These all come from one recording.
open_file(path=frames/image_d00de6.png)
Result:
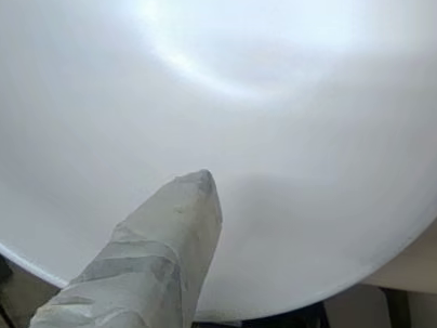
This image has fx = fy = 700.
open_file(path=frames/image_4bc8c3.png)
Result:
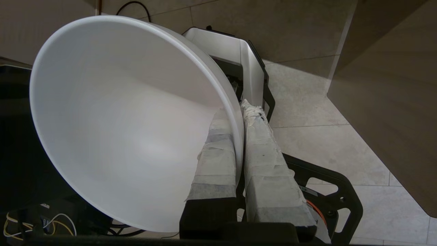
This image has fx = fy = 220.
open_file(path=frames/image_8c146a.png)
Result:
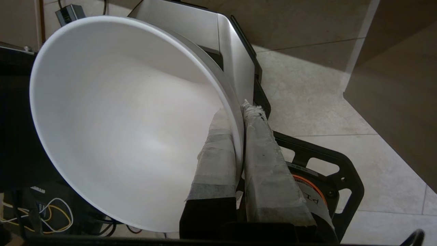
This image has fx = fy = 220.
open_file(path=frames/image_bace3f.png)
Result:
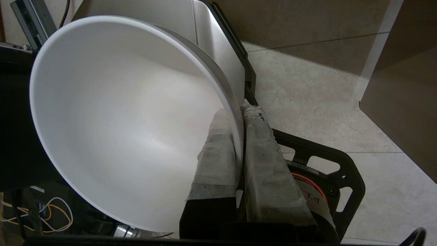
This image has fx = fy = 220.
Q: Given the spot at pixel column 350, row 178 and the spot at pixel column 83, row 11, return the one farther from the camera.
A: The spot at pixel column 83, row 11
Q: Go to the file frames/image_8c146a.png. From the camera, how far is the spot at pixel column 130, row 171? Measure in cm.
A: About 15.4 cm
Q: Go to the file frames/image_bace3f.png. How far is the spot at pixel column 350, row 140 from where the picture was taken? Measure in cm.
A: About 66.2 cm
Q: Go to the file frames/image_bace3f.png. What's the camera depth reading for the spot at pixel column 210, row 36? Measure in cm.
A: About 43.7 cm
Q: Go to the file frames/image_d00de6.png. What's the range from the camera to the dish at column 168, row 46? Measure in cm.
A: About 17.1 cm
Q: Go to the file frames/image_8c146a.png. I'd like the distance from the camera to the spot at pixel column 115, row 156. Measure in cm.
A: About 15.2 cm
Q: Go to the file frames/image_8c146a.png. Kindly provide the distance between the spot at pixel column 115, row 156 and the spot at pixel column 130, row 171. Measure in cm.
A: About 1.5 cm
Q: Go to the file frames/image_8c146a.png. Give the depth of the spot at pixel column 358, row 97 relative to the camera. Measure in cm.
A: About 59.9 cm
